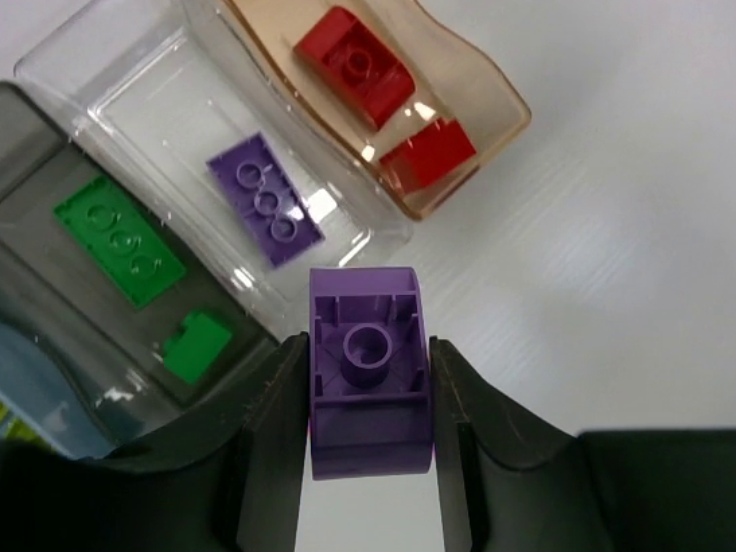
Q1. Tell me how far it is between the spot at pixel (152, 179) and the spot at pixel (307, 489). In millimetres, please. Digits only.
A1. 193

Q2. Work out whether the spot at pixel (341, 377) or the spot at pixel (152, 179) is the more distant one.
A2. spot at pixel (152, 179)

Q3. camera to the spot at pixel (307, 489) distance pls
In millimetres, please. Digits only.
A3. 308

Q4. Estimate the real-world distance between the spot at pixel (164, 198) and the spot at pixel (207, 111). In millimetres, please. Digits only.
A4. 52

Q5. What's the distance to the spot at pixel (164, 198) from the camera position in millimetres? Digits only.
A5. 285

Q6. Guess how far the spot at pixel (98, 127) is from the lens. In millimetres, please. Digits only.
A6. 277

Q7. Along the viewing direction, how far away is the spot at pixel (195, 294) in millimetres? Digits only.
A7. 289

